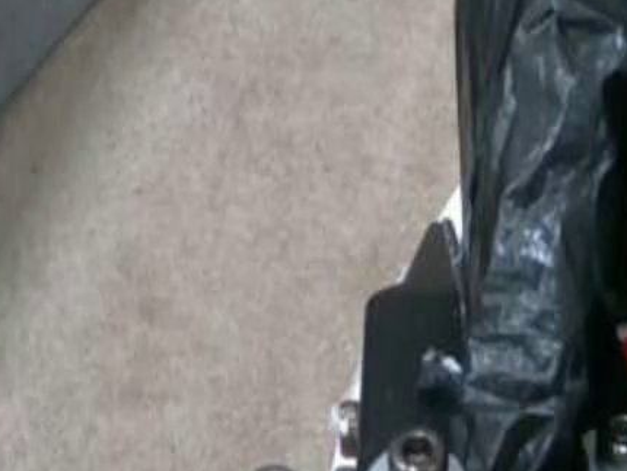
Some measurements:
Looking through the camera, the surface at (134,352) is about 0.527 meters away.
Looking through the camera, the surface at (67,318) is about 0.555 meters away.
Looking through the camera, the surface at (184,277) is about 0.544 meters away.
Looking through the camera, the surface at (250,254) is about 0.538 meters away.
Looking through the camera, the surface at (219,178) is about 0.574 meters away.
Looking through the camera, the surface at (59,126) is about 0.641 meters away.
